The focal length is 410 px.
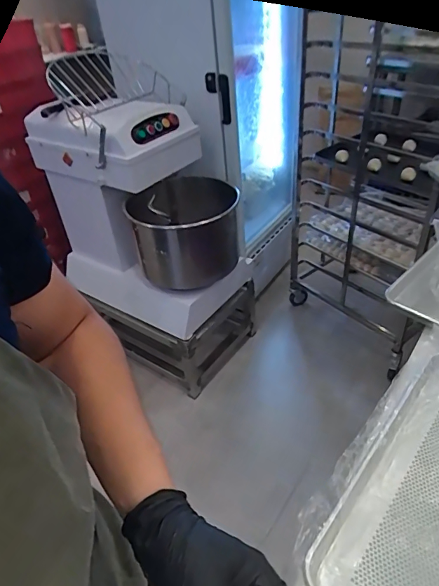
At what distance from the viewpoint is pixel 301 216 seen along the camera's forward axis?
73.60 inches

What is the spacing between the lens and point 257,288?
6.102ft

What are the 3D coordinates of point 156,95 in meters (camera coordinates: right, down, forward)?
(-0.227, -0.706, 1.478)

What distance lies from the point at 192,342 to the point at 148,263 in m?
0.334

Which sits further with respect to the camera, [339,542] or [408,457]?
[408,457]

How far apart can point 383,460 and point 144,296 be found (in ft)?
3.998

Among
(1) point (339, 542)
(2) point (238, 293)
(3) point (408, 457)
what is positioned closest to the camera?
(1) point (339, 542)

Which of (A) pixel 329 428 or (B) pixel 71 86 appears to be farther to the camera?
(A) pixel 329 428

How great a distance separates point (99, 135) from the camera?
125.2 cm

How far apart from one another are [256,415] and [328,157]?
3.568 ft

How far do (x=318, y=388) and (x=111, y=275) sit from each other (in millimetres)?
963

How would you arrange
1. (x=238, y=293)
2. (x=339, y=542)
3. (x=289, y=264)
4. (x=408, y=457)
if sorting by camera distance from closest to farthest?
(x=339, y=542)
(x=408, y=457)
(x=238, y=293)
(x=289, y=264)

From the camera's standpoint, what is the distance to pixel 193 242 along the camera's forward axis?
1454 millimetres

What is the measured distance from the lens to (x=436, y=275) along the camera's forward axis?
2.539ft

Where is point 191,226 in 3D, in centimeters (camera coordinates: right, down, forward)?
(-9.5, -22.7, 141.9)

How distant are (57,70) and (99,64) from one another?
9.34 inches

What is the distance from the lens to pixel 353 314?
1814mm

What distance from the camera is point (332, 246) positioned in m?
1.760

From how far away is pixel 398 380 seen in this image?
0.573m

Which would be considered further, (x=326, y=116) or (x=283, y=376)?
(x=283, y=376)

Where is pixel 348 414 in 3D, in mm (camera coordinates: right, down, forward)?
(500, 471, 1599)

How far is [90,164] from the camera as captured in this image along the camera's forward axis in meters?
1.350

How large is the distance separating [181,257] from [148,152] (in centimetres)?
43.1
